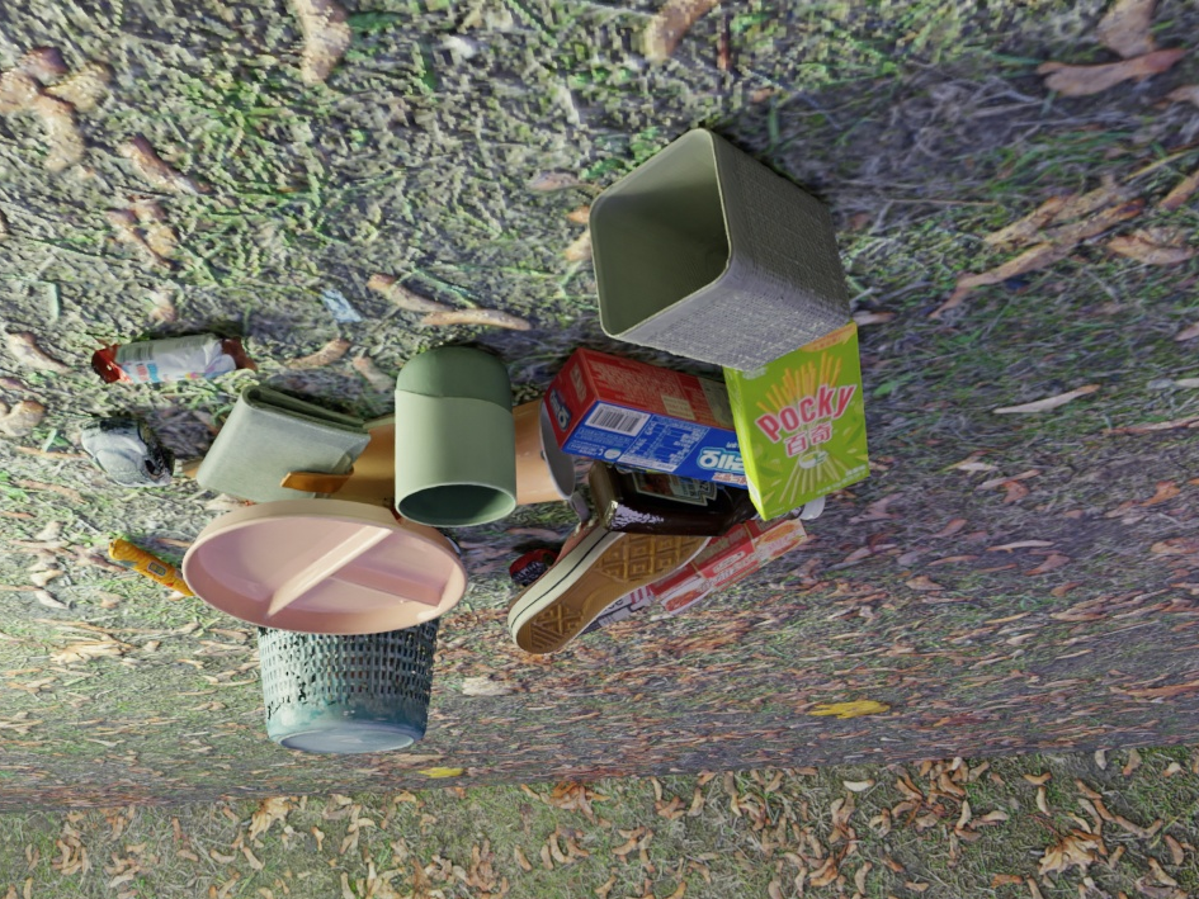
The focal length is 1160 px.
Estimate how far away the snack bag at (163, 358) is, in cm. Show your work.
Opposite edges: (93, 368), (245, 351)
True size: about 10.2 cm
Size in the image = sqrt((245 - 93)^2 + (368 - 351)^2) = 153 px
Depth = focal length * true size / size in the image = 1160 * 10.2 / 153 = 77.3 cm
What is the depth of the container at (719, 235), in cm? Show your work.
Opposite edges: (592, 248), (838, 248)
True size: about 13.4 cm
Size in the image = 838 - 592 = 246 px
Depth = focal length * true size / size in the image = 1160 * 13.4 / 246 = 63.2 cm
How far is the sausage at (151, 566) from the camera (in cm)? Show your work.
Opposite edges: (107, 549), (194, 594)
True size: about 9.9 cm
Size in the image = sqrt((194 - 107)^2 + (594 - 549)^2) = 98 px
Depth = focal length * true size / size in the image = 1160 * 9.9 / 98 = 117.2 cm
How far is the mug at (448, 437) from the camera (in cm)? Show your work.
Opposite edges: (454, 345), (454, 528)
True size: about 12.7 cm
Size in the image = 528 - 345 = 183 px
Depth = focal length * true size / size in the image = 1160 * 12.7 / 183 = 80.5 cm
